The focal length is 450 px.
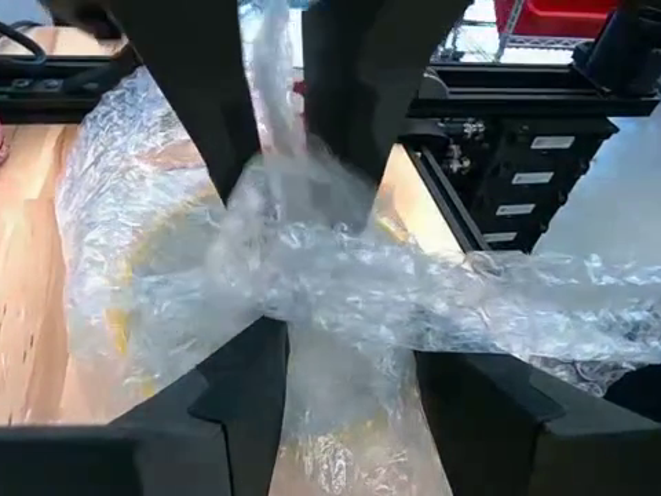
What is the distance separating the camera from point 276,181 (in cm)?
10.4

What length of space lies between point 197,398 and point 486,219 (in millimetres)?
478

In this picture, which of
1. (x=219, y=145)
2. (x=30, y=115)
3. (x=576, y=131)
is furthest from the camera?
(x=576, y=131)

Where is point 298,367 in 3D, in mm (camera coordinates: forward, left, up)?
(102, 8, -27)

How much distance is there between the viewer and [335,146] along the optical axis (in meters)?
0.102

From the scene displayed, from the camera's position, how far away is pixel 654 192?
174.1cm

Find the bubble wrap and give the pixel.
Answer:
(322, 276)

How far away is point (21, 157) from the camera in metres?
0.291

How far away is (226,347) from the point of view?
81mm

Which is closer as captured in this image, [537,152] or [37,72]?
[37,72]

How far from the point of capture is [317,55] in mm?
99

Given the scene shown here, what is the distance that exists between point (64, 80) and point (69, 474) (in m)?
0.361

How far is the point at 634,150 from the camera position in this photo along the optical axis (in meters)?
1.943

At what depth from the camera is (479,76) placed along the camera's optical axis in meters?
0.426

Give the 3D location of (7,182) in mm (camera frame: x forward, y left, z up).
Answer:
(273, 205, 42)

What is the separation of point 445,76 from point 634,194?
5.414 ft

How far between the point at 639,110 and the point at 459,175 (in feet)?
0.599

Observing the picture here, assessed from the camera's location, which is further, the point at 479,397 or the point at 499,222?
the point at 499,222
